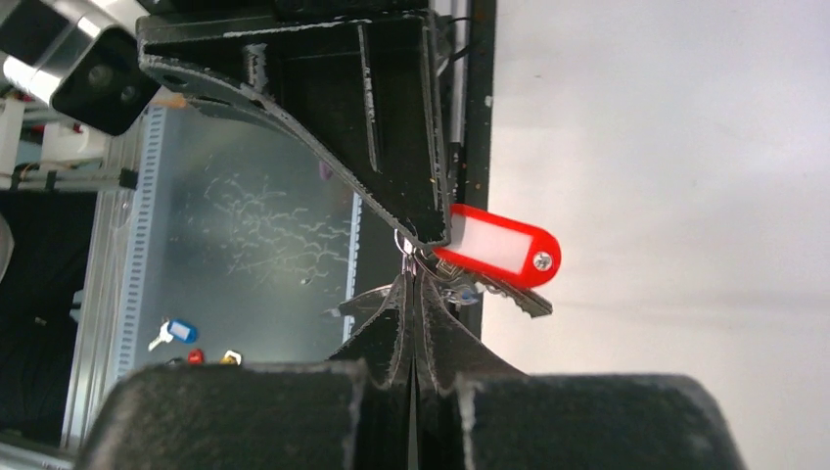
1. Is the blue key at pixel (x=182, y=330) less or more of a hazard to an arm working on the left side of the view than to one on the right?
more
2. To swap the places of the red-headed key at pixel (x=502, y=249) and the blue key at pixel (x=182, y=330), which way in the image must the blue key at pixel (x=182, y=330) move, right or left?
right
3. Suppose a depth sensor read the blue key at pixel (x=182, y=330) as exactly as far away as the red-headed key at pixel (x=502, y=249), and the reading for the red-headed key at pixel (x=502, y=249) was accurate. Was the reading for the blue key at pixel (x=182, y=330) too low or too high?
too low
4. Would a camera move just long enough to touch the blue key at pixel (x=182, y=330) be too short to touch the red-headed key at pixel (x=502, y=249)?
no
